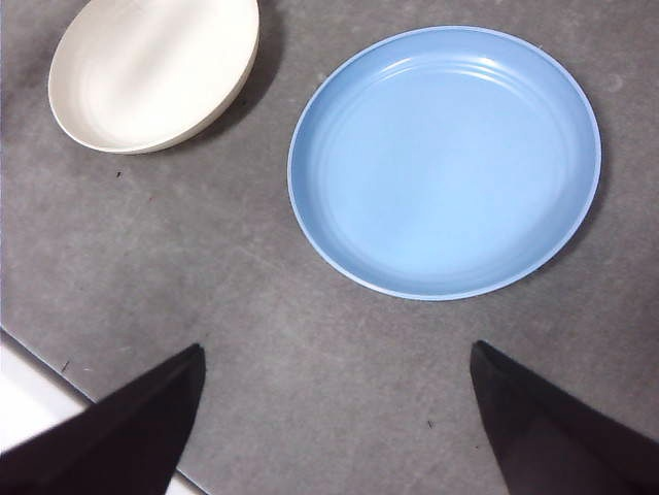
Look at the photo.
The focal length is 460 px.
**To centre the blue plate at (442, 161) in the next shot, should the wrist yaw right or left?**
right

**Would the blue plate at (442, 161) have to move leftward in the picture to reach its centre?**
yes

